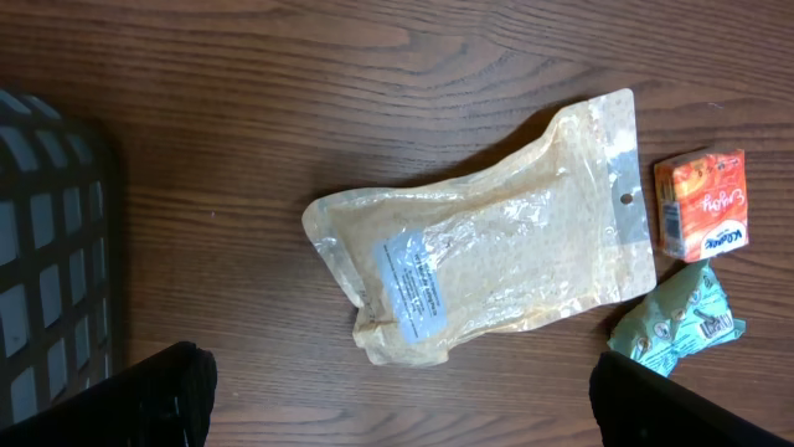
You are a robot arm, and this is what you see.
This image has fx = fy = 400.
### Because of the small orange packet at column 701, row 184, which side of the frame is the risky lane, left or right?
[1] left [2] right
2

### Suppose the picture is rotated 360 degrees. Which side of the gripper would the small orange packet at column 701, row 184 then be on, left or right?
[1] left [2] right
2

